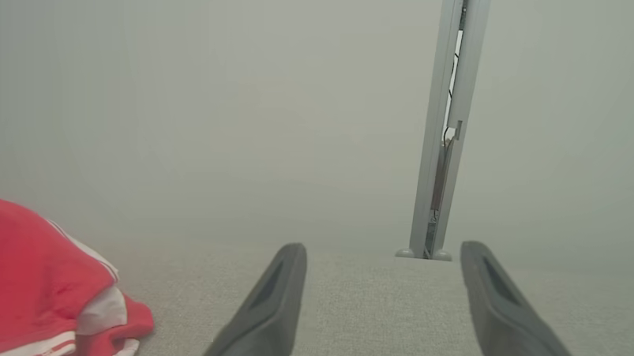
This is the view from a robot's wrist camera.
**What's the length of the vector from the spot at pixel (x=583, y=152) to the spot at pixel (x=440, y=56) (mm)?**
roughly 310mm

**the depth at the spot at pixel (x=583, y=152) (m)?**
roughly 0.631m

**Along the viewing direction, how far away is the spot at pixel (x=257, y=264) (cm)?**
roughly 43.0cm

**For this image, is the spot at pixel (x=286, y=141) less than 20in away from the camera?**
no

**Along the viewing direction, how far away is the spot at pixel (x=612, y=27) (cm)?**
roughly 57.3cm

